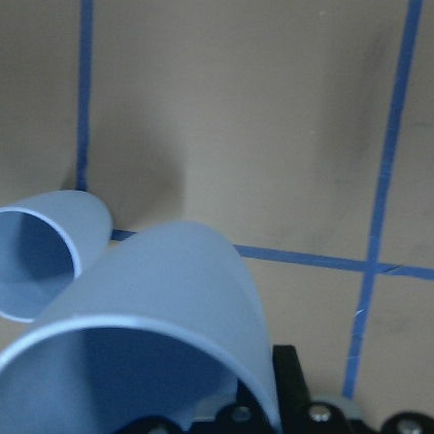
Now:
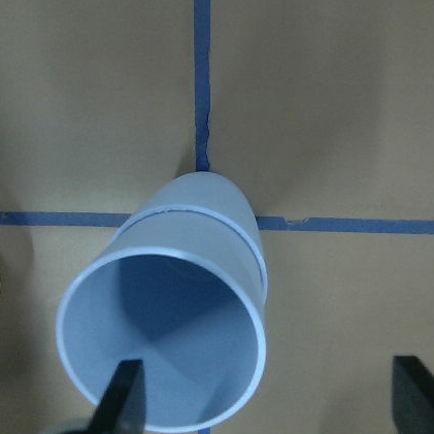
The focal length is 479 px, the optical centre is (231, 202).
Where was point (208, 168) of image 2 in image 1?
[85, 188]
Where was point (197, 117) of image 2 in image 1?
[78, 148]
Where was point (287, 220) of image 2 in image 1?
hidden
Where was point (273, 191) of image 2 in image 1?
[135, 211]
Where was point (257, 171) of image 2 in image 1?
[122, 195]
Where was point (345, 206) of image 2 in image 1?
hidden
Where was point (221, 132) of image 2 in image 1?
[96, 161]
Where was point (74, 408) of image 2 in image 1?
out of view
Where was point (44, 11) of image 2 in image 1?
out of view
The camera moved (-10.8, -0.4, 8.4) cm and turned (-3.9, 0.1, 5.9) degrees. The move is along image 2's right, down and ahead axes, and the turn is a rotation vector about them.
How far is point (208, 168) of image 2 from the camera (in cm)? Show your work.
Same point in image 1: (85, 188)
Lens distortion: small
Corrected for the turn = (85, 188) rotated by (3.9, -0.1, -5.9) degrees = (81, 171)
Shift in x = 81 - 208 = -127 px
Pixels from centre = 81 - 231 = -150 px
Depth = (focal length * move right - pixels from centre * move ahead) / shift = (479 * (-10.8) - (-150) * 8.4) / (-127) = (-5173.2 - (-1260)) / (-127) = -3913.2 / (-127) = 30.8 cm
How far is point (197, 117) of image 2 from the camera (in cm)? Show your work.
Same point in image 1: (78, 148)
Lens distortion: small
Corrected for the turn = (78, 148) rotated by (3.9, -0.1, -5.9) degrees = (69, 131)
Shift in x = 69 - 197 = -128 px
Pixels from centre = 69 - 231 = -162 px
Depth = (focal length * move right - pixels from centre * move ahead) / shift = (479 * (-10.8) - (-162) * 8.4) / (-128) = (-5173.2 - (-1360.8)) / (-128) = -3812.4 / (-128) = 29.8 cm
